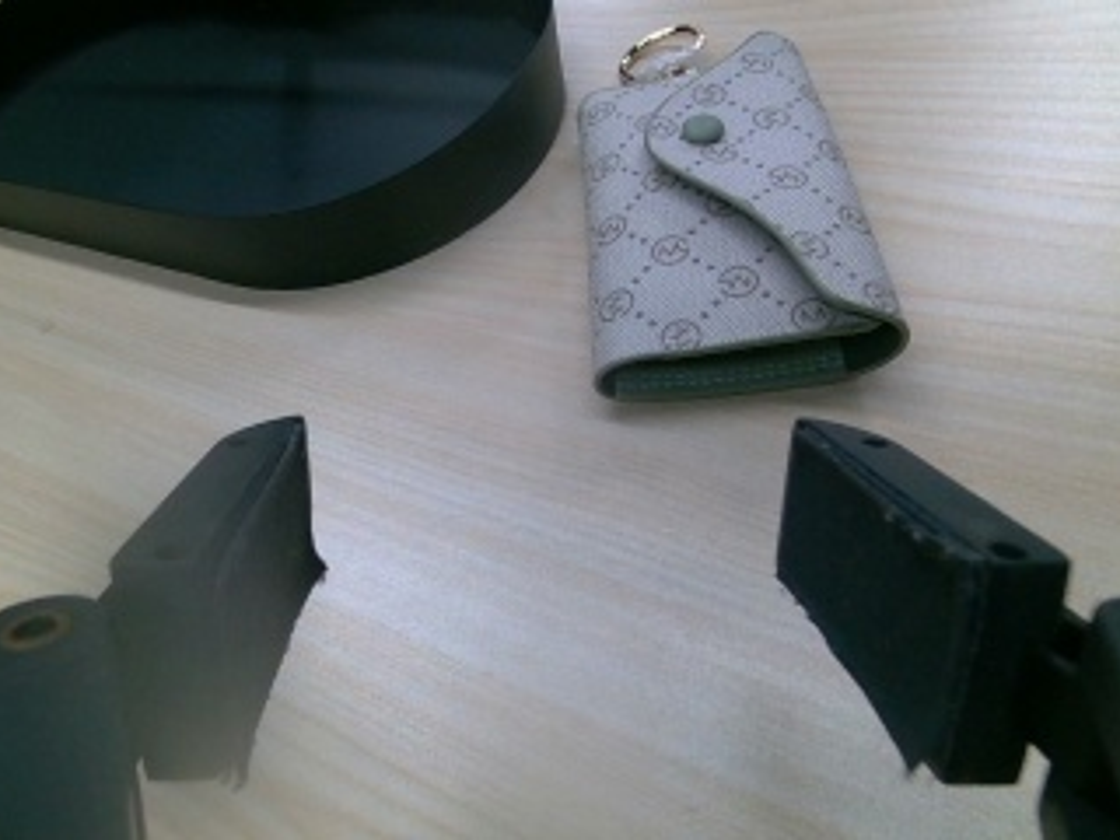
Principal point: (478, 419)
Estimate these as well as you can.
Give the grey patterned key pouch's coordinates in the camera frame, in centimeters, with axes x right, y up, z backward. (5.7, 2.6, -16.4)
